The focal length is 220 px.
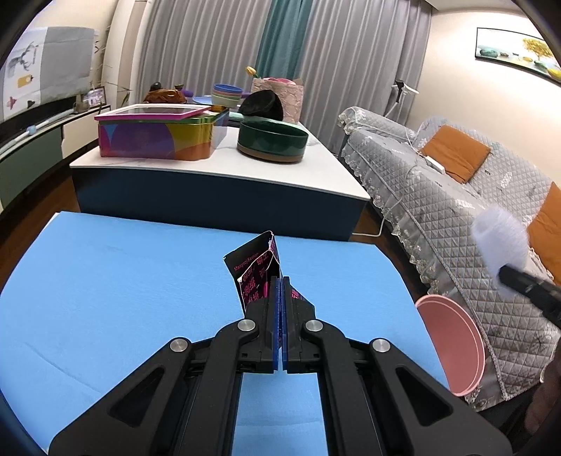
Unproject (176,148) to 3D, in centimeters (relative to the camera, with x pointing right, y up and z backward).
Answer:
(-17.6, 13.5, -31.6)

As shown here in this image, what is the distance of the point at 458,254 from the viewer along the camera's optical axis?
0.581 m

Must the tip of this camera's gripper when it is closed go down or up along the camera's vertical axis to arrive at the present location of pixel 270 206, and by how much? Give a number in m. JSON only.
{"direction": "up", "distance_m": 0.072}

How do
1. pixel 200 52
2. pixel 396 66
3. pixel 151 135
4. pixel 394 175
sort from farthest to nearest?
pixel 396 66
pixel 200 52
pixel 394 175
pixel 151 135

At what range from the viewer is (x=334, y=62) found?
1.609 m

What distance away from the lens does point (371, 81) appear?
1744 mm

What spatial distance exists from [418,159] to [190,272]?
1.369m

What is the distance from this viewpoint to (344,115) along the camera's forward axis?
159.4 cm

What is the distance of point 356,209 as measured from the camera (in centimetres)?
38.0

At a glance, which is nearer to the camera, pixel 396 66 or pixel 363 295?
pixel 363 295

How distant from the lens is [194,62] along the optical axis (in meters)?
1.486

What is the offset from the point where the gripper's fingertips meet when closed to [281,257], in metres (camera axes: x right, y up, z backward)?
(0.002, -0.011, -0.214)

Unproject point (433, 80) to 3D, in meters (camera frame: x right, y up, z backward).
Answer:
(1.592, 1.550, -1.411)

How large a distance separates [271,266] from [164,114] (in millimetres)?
297

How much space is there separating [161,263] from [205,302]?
3.71 inches

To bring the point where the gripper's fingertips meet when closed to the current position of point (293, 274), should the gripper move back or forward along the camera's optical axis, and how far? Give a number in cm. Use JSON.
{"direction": "forward", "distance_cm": 19.1}

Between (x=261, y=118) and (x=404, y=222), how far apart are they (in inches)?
30.66

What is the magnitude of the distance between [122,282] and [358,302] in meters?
0.344

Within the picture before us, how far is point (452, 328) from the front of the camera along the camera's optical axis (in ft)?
1.202

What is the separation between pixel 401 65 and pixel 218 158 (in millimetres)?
2549

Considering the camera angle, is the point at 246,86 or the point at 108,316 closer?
the point at 108,316

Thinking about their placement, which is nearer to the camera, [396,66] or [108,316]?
[108,316]

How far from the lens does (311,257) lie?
14.18 inches

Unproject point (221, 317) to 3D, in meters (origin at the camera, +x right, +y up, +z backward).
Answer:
(-0.072, -0.107, -0.239)

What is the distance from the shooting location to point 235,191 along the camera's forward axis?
33.5 cm

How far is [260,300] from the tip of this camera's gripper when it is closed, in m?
0.032

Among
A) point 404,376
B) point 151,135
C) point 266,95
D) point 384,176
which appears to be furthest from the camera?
point 384,176
